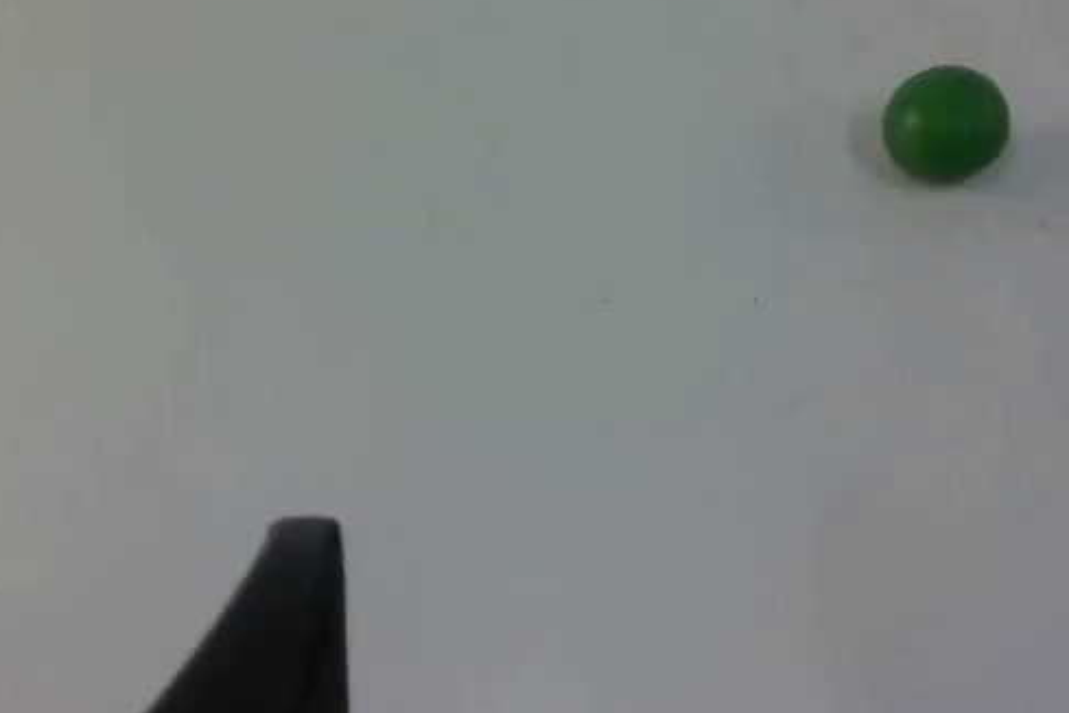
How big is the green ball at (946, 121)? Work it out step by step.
True size ≈ 4.4 cm
Edge pixels: (946, 66), (946, 182)
Size in pixels = 182 - 66 = 116 px
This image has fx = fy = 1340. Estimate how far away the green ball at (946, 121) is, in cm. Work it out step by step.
Depth = focal length · true size / size in pixels = 1340 · 4.4 / 116 = 50.8 cm
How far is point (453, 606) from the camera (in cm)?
42.1
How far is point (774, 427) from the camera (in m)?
0.457
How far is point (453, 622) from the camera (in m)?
0.418
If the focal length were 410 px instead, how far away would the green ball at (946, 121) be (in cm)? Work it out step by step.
Depth = focal length · true size / size in pixels = 410 · 4.4 / 116 = 15.6 cm
